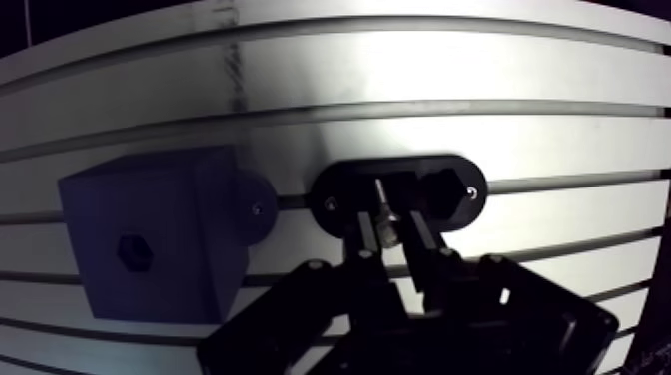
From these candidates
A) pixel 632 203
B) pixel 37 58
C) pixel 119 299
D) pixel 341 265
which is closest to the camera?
pixel 341 265

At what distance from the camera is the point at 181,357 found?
25.4cm

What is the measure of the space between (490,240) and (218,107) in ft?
0.612

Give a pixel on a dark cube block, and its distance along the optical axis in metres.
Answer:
[149, 244], 0.156 metres

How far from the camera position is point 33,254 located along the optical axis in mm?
235

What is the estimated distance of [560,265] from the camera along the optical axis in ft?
0.766

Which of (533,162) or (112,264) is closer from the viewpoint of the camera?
(112,264)

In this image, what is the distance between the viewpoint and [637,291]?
242mm

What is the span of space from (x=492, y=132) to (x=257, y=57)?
14.4 centimetres

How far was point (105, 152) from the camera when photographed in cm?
21.6

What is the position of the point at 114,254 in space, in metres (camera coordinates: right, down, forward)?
(-0.096, 0.029, 0.157)

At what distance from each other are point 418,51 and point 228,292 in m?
0.164

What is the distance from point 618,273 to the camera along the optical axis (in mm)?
237

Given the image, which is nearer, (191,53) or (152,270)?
(152,270)

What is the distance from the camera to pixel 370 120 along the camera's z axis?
211 mm

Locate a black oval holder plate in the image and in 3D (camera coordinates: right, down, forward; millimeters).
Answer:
(454, 194), at (75, 2, 205)

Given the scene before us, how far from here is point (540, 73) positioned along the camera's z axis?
0.201 meters

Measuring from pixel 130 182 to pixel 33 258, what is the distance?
0.179 meters

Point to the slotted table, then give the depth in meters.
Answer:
[398, 79], 0.205 meters

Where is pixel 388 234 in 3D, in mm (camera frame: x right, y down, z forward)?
(32, 21, 179)
